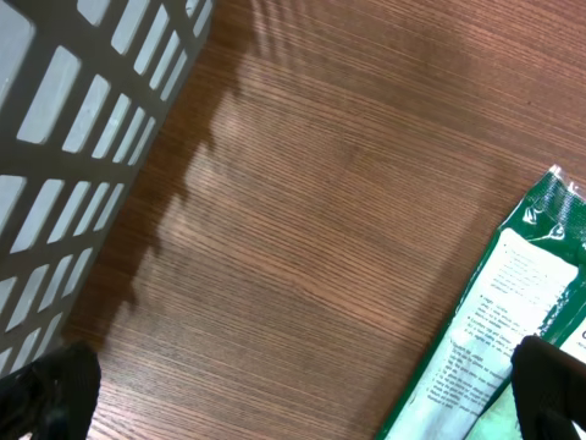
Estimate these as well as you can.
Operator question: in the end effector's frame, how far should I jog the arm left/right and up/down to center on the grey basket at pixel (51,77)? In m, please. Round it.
0.07 left, 0.06 up

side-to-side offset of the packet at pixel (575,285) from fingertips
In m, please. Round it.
0.17 right

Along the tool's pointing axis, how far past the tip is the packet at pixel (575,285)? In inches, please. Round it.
5

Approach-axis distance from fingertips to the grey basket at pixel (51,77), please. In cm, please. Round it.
4

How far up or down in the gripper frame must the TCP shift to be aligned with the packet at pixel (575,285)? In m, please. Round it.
0.07 down

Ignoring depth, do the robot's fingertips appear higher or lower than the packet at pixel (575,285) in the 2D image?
lower

